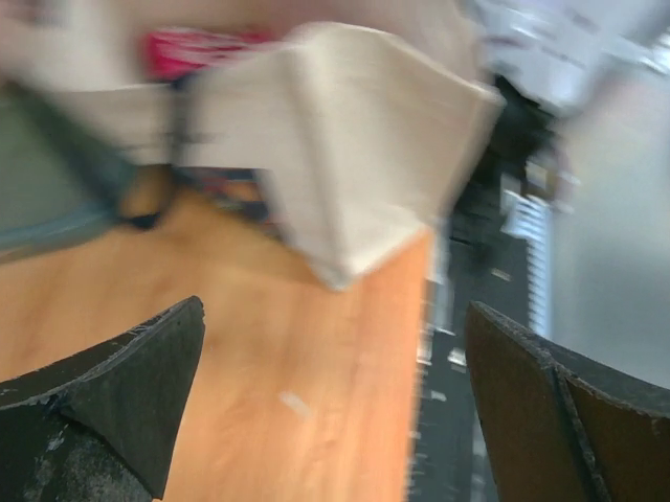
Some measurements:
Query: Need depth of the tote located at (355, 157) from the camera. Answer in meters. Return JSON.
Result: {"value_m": 0.350}
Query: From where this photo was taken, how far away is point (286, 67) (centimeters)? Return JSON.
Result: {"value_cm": 26.2}
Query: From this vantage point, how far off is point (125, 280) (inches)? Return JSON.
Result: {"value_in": 17.2}
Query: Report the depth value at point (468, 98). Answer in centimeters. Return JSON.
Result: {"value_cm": 32.6}
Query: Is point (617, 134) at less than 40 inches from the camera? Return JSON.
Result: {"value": true}
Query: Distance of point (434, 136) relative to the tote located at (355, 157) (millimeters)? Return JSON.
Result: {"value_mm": 69}
